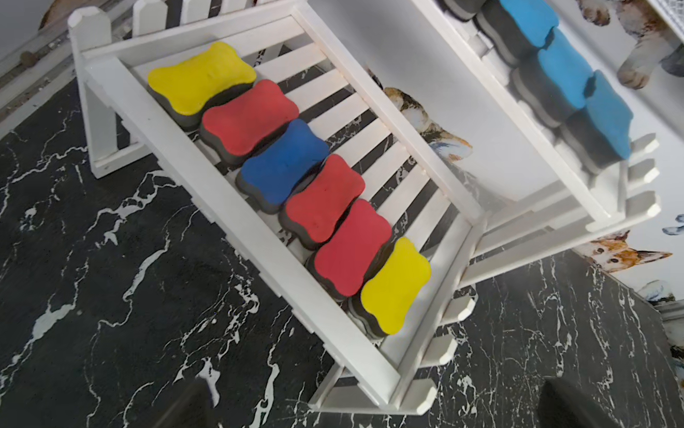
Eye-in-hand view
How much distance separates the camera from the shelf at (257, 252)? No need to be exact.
Around 9 inches
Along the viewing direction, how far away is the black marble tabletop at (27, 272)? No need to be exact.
Around 12 inches
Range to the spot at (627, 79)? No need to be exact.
Around 17 inches
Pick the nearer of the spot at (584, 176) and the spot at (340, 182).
The spot at (584, 176)
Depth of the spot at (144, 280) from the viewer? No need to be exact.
Around 13 inches
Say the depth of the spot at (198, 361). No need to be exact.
Around 13 inches
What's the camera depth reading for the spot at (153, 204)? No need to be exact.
Around 14 inches
